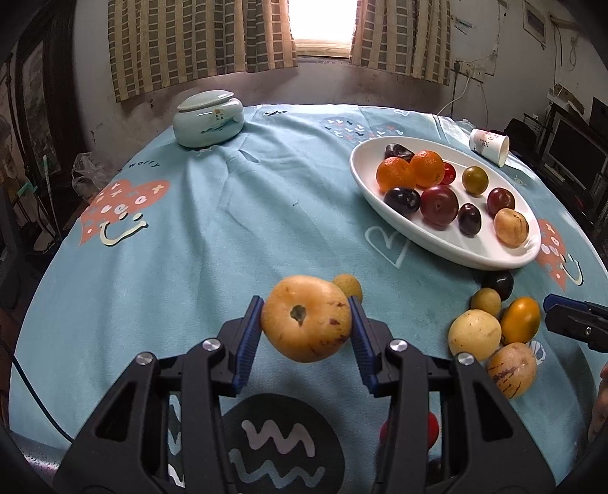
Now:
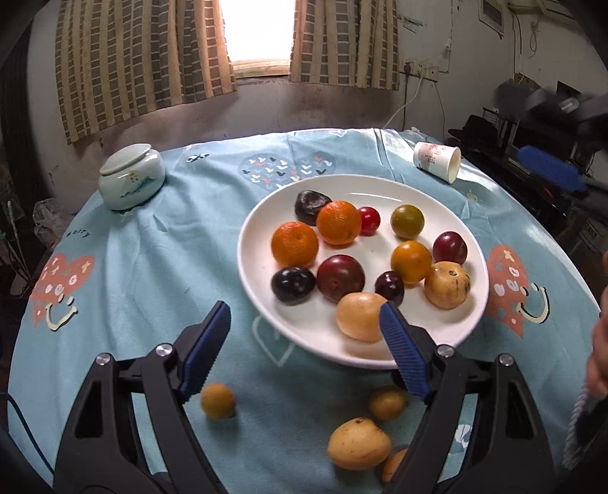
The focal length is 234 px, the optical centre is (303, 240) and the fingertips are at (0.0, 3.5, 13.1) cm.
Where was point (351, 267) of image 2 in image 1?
[450, 193]
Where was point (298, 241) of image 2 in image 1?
[404, 171]
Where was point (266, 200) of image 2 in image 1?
[363, 143]
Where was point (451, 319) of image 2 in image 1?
[515, 253]
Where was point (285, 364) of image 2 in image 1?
[401, 266]
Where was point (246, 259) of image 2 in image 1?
[361, 179]
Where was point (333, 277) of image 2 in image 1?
[437, 200]
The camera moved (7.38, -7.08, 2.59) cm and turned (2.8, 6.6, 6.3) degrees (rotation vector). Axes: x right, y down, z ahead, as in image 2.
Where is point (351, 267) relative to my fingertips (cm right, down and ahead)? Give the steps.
In image 1: (450, 193)
Lens distortion: too large to triangulate
Depth ≈ 17.7 cm
Right of the camera = (x - centre x) · depth / focal length = (351 - 303) · 17.7 / 234 = 3.6 cm
Down from the camera = (y - centre y) · depth / focal length = (267 - 240) · 17.7 / 234 = 2.0 cm
Offset = (right, down, depth) - fingertips = (3.6, 2.0, 17.7) - (0.0, 3.5, 13.1) = (3.6, -1.5, 4.6) cm
Is that point where the fingertips would close? no
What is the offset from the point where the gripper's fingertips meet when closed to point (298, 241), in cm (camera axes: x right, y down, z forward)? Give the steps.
In image 1: (404, 171)
Lens distortion: too large to triangulate
Depth ≈ 20.6 cm
Right of the camera = (x - centre x) · depth / focal length = (298 - 303) · 20.6 / 234 = -0.4 cm
Down from the camera = (y - centre y) · depth / focal length = (241 - 240) · 20.6 / 234 = 0.1 cm
Offset = (right, down, depth) - fingertips = (-0.4, 0.1, 20.6) - (0.0, 3.5, 13.1) = (-0.4, -3.4, 7.5) cm
Is that point where the fingertips would close? no
